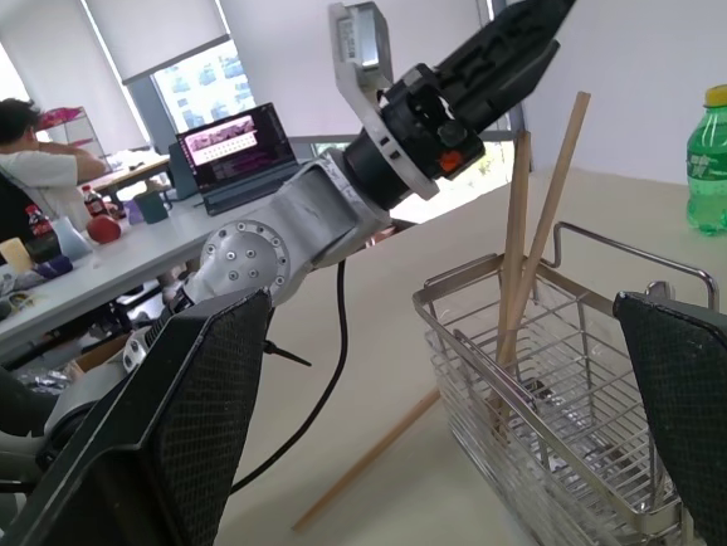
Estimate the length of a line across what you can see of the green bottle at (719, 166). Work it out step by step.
Physical size ~ 16.2 cm
Edge pixels: (715, 235), (726, 84)
Apparent size = sqrt((726 - 715)**2 + (235 - 84)**2) = 151 px
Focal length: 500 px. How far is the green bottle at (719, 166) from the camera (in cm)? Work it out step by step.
Distance from the camera = focal length * physical size / apparent size = 500 * 16.2 / 151 = 53.6 cm
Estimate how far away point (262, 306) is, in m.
0.097
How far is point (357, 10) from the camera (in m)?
0.250
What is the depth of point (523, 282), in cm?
32.2
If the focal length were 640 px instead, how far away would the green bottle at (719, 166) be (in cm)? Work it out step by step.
Distance from the camera = focal length * physical size / apparent size = 640 * 16.2 / 151 = 68.7 cm
